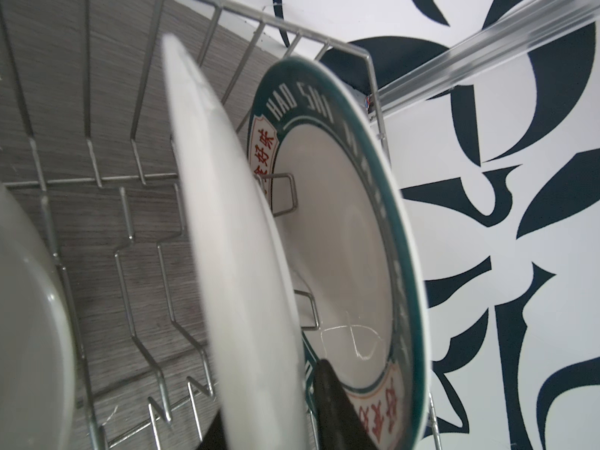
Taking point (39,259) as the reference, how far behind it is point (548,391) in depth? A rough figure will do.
Point (548,391) is farther by 19 cm.
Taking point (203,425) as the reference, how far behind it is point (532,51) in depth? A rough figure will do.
Point (532,51) is farther by 12 cm.
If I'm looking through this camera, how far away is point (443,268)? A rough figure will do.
It's about 38 cm away.
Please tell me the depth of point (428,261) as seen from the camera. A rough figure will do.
It's about 40 cm away.
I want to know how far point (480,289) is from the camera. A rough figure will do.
Its depth is about 35 cm.
